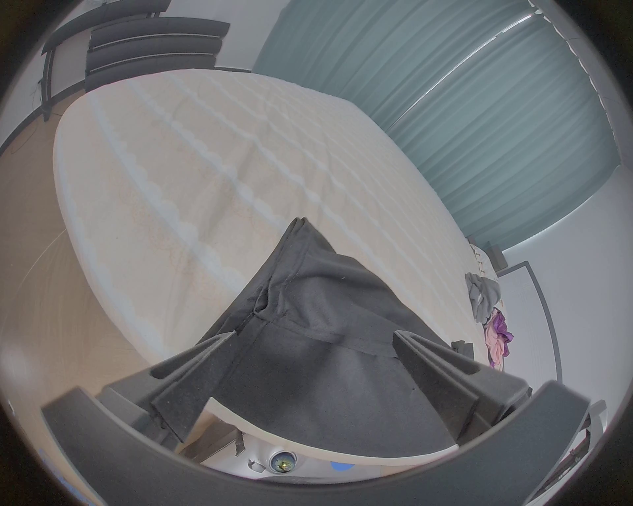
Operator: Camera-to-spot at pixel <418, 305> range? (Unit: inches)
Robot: 10.4 inches
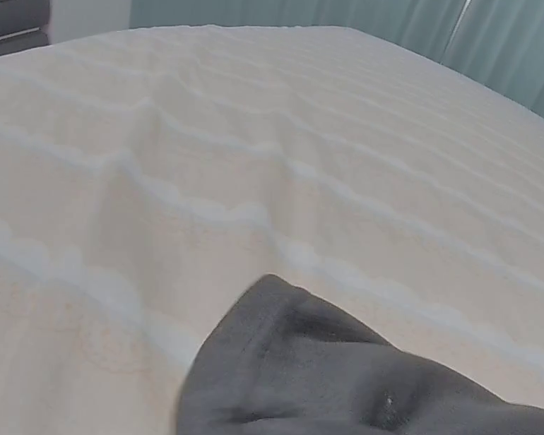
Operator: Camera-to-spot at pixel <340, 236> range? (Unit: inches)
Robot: 7.8 inches
